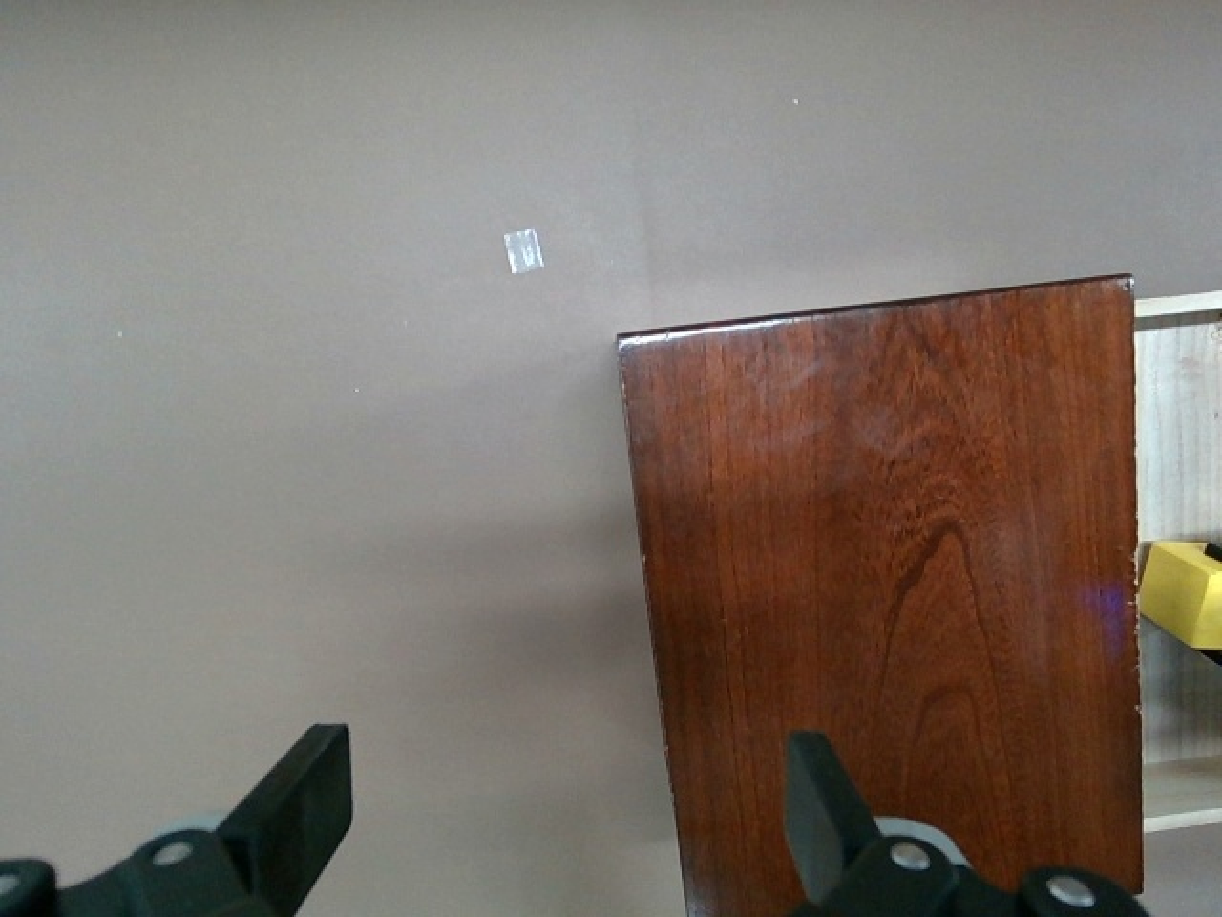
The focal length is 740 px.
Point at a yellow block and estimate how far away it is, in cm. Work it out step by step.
Location: (1180, 583)
Edges: (1179, 543), (1179, 639)
Size in the image = 639 − 543 = 96 px
True size ≈ 6.0 cm
Depth = focal length × true size / size in the image = 740 × 6.0 / 96 = 46.2 cm
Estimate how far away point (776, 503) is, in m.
0.372
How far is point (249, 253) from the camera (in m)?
0.548
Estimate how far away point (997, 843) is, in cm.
40.4
